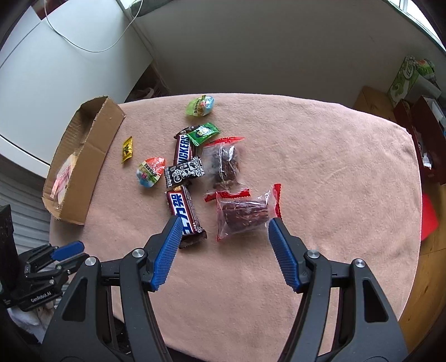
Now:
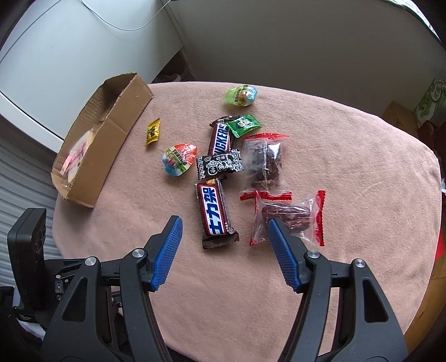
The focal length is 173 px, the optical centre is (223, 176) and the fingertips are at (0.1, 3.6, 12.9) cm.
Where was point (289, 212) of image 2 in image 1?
[246, 207]
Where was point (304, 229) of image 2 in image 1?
[263, 221]
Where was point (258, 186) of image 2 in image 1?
[218, 188]
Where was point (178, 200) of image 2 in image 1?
[153, 209]
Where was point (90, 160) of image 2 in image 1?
[75, 182]
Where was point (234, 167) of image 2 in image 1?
[196, 173]
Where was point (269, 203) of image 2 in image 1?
[228, 201]
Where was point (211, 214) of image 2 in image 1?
[180, 217]
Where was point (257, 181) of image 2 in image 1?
[216, 183]
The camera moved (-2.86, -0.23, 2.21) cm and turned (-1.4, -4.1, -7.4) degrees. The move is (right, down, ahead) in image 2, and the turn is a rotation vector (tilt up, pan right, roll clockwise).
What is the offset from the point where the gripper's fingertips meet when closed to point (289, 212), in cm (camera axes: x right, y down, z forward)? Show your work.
In image 1: (246, 207)
Lens distortion: too large to triangulate
Depth by eye ≈ 14.4 cm
Right of the camera ≈ 5.9 cm
Down from the camera ≈ 3.2 cm
Offset = (right, down, depth) - fingertips = (5.9, 3.2, 14.4) - (0.1, 3.6, 12.9) = (5.8, -0.4, 1.5) cm
Between the fingers? no
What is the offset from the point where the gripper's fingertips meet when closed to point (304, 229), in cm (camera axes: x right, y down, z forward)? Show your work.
In image 1: (263, 221)
Lens distortion: too large to triangulate
Depth by eye ≈ 13.9 cm
Right of the camera ≈ 7.3 cm
Down from the camera ≈ 4.8 cm
Offset = (right, down, depth) - fingertips = (7.3, 4.8, 13.9) - (0.1, 3.6, 12.9) = (7.2, 1.2, 1.0) cm
Between the fingers? no
